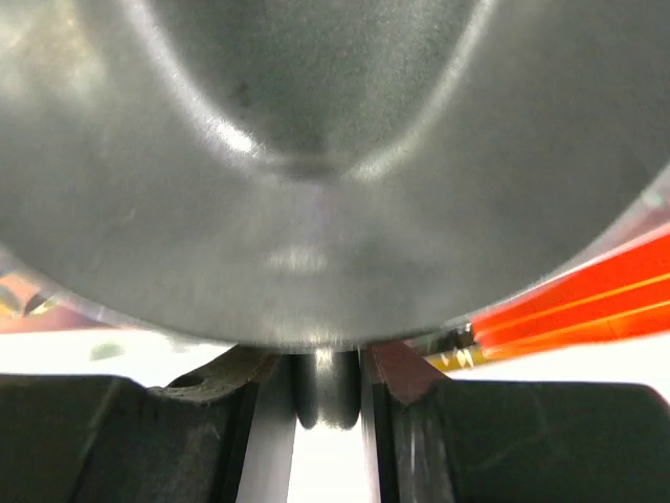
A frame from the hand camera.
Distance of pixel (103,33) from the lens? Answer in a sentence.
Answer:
It's roughly 8.8 centimetres from the lens.
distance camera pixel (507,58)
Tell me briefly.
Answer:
Looks like 10.2 centimetres.
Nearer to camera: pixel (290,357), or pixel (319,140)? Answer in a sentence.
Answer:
The nearer one is pixel (290,357).
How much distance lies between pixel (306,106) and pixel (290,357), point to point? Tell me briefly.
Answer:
Looks like 6.8 centimetres.
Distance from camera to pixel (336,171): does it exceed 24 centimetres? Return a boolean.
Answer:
false
